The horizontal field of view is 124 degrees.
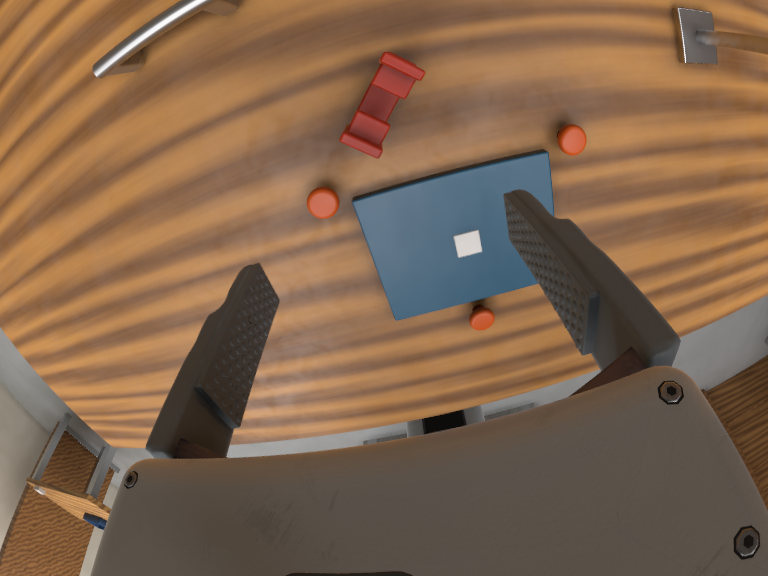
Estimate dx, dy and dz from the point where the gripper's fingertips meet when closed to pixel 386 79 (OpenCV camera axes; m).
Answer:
(0.002, -0.121, 0.060)

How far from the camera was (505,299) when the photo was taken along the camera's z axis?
14.82 inches

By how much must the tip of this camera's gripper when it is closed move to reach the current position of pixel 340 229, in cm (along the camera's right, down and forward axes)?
(-4.0, -3.9, 17.9)

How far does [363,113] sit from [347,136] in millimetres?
20

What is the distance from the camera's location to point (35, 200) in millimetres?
276

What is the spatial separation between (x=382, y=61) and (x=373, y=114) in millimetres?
69

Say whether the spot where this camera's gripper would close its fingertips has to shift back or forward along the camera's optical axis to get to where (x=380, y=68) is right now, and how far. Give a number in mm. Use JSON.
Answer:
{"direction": "forward", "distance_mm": 55}

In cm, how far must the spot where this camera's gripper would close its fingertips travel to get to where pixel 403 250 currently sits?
18.2

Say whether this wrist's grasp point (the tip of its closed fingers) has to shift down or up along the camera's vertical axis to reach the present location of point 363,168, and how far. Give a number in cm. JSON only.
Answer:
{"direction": "up", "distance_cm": 8.7}

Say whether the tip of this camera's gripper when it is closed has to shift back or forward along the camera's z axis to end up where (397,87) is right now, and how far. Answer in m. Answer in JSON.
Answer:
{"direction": "forward", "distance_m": 0.063}

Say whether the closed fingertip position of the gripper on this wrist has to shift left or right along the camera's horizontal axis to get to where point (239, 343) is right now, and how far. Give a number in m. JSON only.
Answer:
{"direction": "left", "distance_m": 0.050}

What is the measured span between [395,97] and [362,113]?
2.03 inches

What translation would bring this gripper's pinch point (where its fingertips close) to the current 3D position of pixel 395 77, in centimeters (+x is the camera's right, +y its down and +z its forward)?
(0.8, -12.2, 5.9)

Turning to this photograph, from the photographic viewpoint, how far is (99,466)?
1.353m

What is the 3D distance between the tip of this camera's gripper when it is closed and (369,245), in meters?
0.178

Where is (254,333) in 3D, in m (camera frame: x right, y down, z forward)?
(-0.049, 0.017, 0.129)

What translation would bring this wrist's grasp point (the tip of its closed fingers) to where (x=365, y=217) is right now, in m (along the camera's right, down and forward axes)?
(-0.016, -0.046, 0.161)

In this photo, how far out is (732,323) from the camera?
1.489m

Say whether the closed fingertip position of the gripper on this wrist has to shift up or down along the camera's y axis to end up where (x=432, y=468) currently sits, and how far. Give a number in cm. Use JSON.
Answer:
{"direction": "down", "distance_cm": 3.9}

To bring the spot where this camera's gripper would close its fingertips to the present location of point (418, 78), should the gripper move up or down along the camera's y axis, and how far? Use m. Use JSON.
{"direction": "up", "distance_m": 0.116}
